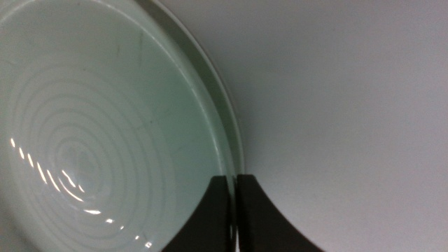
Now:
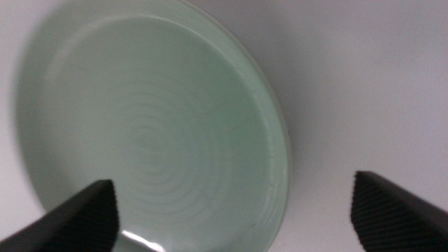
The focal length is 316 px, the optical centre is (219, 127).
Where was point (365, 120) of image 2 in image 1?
[322, 92]
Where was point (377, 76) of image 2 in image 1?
[333, 41]
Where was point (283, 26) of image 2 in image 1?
out of view
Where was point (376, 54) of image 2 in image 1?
[331, 14]
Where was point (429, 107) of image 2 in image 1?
[392, 73]
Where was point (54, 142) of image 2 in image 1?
out of view
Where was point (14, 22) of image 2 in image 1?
out of view
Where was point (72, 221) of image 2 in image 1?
on the gripper
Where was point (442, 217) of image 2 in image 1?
on the gripper
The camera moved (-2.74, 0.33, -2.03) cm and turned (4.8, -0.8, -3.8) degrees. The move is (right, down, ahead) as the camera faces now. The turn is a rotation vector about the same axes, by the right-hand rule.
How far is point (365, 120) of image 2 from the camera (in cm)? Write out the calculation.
Match in image 1: (322, 92)
Lens distortion: small
Corrected for the turn = (322, 92) rotated by (-4.8, 0.8, 3.8) degrees = (328, 126)
Parallax in x = 328 - 365 = -37 px
Pixels from centre = 328 - 219 = 109 px
Depth = (focal length * move right - pixels from centre * move ahead) / parallax = (316 * (-2.74) - 109 * (-2.03)) / (-37) = (-865.84 - (-221.27)) / (-37) = -644.57 / (-37) = 17.4 cm
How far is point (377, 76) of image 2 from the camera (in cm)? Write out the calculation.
Match in image 1: (333, 41)
Lens distortion: small
Corrected for the turn = (333, 41) rotated by (-4.8, 0.8, 3.8) degrees = (340, 76)
Parallax in x = 340 - 377 = -37 px
Pixels from centre = 340 - 219 = 121 px
Depth = (focal length * move right - pixels from centre * move ahead) / parallax = (316 * (-2.74) - 121 * (-2.03)) / (-37) = (-865.84 - (-245.63)) / (-37) = -620.21 / (-37) = 16.8 cm
